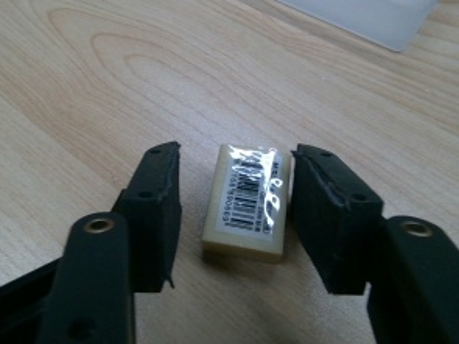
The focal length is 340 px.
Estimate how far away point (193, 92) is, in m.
0.134
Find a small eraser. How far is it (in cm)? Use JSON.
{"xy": [248, 200], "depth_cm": 10.0}
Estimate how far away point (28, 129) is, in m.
0.127
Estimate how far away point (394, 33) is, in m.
0.148
